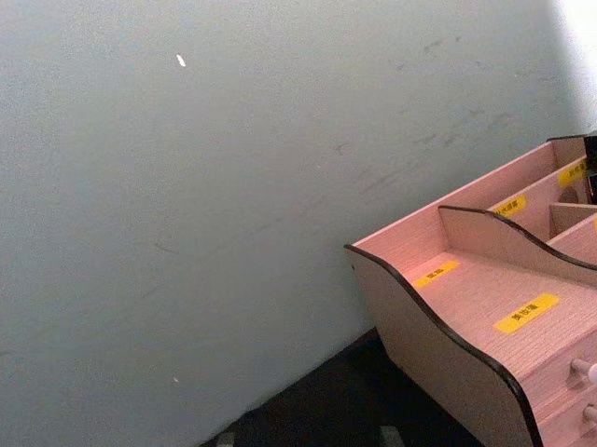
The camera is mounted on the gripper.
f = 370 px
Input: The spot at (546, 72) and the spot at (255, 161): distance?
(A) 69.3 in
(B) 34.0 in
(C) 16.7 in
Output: C
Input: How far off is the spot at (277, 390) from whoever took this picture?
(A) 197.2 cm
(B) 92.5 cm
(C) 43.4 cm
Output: C
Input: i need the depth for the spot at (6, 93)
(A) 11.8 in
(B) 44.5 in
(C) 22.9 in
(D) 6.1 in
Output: A
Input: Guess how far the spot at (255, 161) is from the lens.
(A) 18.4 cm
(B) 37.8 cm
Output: B
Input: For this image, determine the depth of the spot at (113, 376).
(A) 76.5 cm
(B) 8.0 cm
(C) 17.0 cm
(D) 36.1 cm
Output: D
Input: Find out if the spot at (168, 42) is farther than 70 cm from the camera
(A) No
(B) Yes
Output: A
